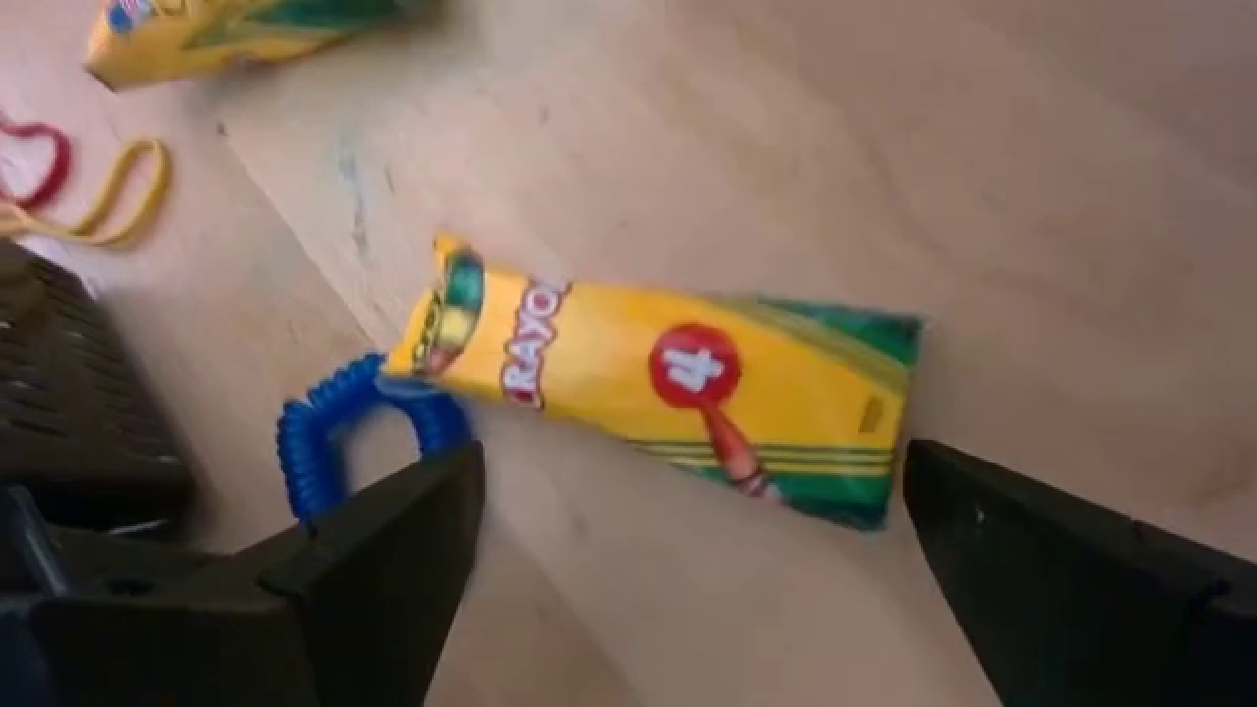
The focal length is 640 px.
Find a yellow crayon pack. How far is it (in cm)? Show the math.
Location: (658, 383)
Endpoints: (436, 282), (902, 428)
Size in pixels = sqrt((902 - 436)**2 + (428 - 282)**2) = 488 px
Physical size ~ 8.5 cm
Distance = focal length * physical size / size in pixels = 640 * 8.5 / 488 = 11.1 cm
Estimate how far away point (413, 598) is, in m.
0.080
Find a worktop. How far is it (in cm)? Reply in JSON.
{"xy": [1022, 217], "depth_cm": 11.6}
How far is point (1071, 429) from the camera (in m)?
0.108
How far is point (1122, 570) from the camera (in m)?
0.064
